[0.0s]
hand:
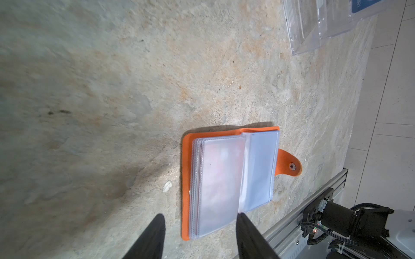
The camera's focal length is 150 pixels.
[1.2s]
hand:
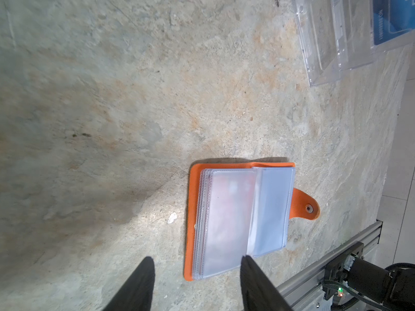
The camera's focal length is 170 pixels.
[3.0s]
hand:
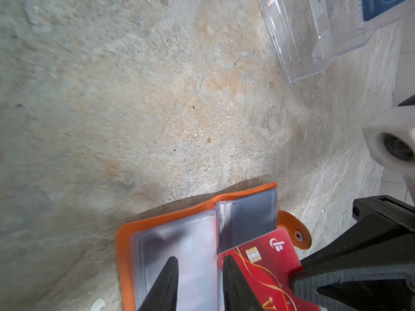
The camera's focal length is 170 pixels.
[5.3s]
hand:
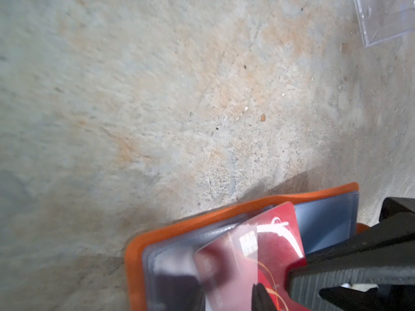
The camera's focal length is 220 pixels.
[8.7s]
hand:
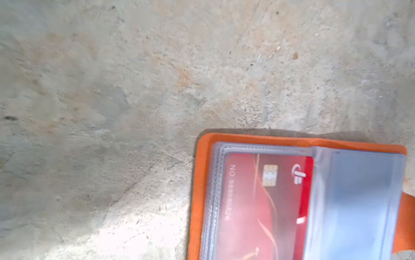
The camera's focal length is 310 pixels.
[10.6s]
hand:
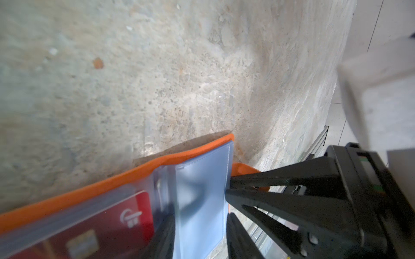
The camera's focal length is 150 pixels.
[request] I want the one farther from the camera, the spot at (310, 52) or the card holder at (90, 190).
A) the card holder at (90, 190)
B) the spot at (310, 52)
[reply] B
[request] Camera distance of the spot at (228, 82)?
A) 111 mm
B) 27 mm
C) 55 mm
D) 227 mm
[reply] A
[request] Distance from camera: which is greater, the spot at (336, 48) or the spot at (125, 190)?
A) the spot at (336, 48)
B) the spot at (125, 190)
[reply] A
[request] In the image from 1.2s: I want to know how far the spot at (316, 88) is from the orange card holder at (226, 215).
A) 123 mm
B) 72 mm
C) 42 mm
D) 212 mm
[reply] D
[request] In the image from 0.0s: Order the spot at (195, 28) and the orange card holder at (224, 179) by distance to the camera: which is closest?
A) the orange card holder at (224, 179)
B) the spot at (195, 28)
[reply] B
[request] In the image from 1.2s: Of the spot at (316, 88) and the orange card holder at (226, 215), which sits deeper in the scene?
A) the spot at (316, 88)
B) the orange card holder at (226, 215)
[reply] A
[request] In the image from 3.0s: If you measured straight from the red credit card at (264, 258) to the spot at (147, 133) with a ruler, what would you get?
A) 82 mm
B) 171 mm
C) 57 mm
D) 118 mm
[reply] D
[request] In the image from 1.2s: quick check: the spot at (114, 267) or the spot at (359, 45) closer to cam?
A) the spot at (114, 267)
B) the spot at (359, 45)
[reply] A
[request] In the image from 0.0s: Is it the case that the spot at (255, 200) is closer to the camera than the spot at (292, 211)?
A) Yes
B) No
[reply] A
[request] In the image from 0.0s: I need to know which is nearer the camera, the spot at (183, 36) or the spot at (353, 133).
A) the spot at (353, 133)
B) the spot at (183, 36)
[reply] B
